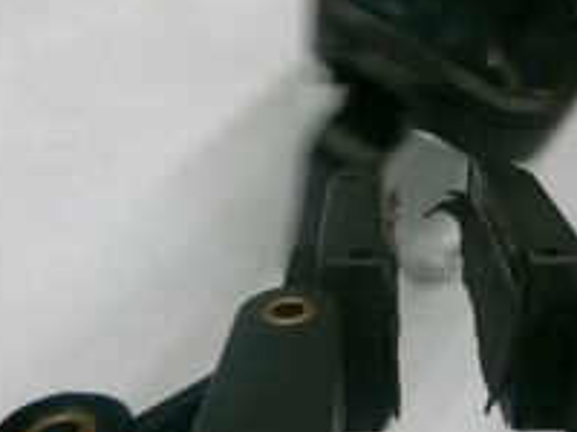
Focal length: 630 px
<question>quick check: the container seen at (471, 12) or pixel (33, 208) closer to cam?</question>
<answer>the container seen at (471, 12)</answer>
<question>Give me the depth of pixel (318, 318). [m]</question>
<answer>0.075 meters</answer>
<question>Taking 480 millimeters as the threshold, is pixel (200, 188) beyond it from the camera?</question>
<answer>no</answer>
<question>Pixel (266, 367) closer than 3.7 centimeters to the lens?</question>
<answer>no</answer>
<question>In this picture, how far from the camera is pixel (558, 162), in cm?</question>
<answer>24.0 centimeters</answer>
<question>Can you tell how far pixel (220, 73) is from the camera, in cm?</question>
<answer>25.8 centimeters</answer>
